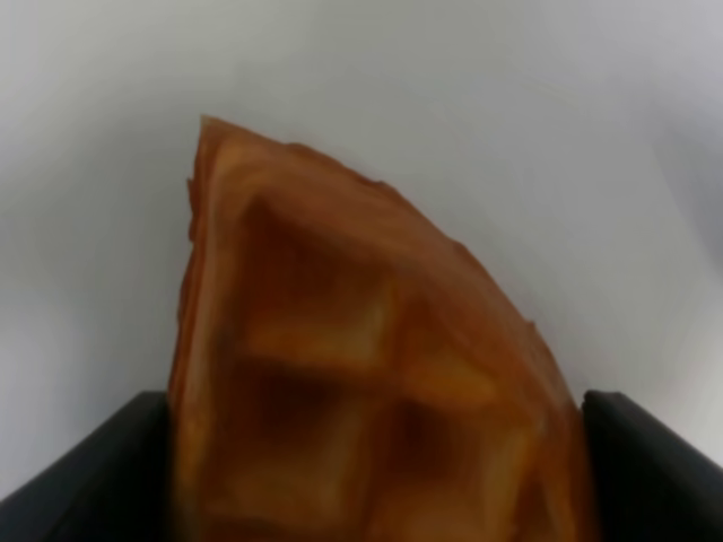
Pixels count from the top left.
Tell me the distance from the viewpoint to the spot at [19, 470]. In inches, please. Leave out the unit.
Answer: 4
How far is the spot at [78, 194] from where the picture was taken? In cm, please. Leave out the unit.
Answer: 11
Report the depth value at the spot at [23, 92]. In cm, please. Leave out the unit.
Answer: 11
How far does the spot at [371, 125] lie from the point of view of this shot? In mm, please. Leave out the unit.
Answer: 112
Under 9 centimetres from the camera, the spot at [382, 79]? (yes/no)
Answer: no
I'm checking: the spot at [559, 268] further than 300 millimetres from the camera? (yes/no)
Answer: no
